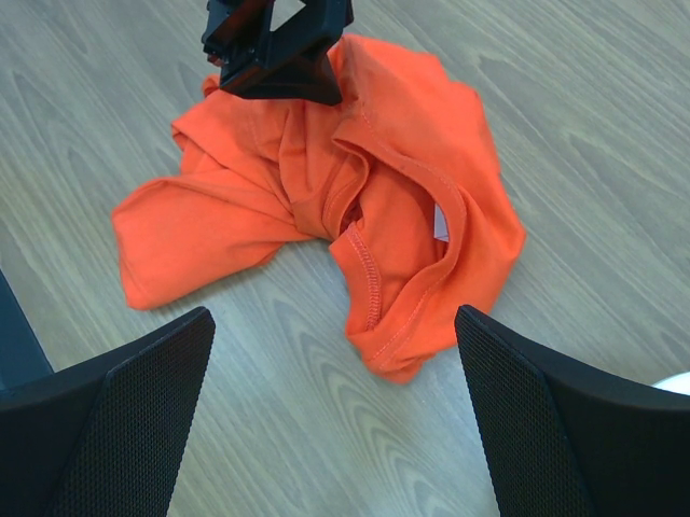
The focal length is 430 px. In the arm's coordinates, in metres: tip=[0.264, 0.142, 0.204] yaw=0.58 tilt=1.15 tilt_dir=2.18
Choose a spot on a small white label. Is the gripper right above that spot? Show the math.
Small white label: pixel (440, 224)
Where the gripper would land: (358, 349)
Error right in the picture ≈ 0.060 m
Error up in the picture ≈ 0.083 m
Picture right, in the arm's axes = (cos(yaw), sin(yaw)) = (cos(0.58), sin(0.58)) = (0.836, 0.548)
Picture up, in the arm's axes = (-sin(yaw), cos(yaw)) = (-0.548, 0.836)
Move = error right × picture right + error up × picture up = 0.060 × (0.836, 0.548) + 0.083 × (-0.548, 0.836) = (0.005, 0.102) m
Target = tip + move = (0.264, 0.142) + (0.005, 0.102) = (0.269, 0.244) m
Distance to move = √(0.005² + 0.102²) = 0.102 m
Lined up (within 0.02 m)? 0.102 ≥ 0.02, so no
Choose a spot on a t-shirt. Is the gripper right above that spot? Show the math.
T-shirt: pixel (410, 162)
Where the gripper would land: (358, 349)
Error right in the picture ≈ 0.039 m
Error up in the picture ≈ 0.120 m
Picture right, in the arm's axes = (cos(yaw), sin(yaw)) = (cos(0.58), sin(0.58)) = (0.836, 0.548)
Picture up, in the arm's axes = (-sin(yaw), cos(yaw)) = (-0.548, 0.836)
Move = error right × picture right + error up × picture up = 0.039 × (0.836, 0.548) + 0.120 × (-0.548, 0.836) = (-0.033, 0.122) m
Target = tip + move = (0.264, 0.142) + (-0.033, 0.122) = (0.231, 0.264) m
Distance to move = √((-0.033)² + 0.122²) = 0.126 m
Lined up (within 0.02 m)? 0.126 ≥ 0.02, so no
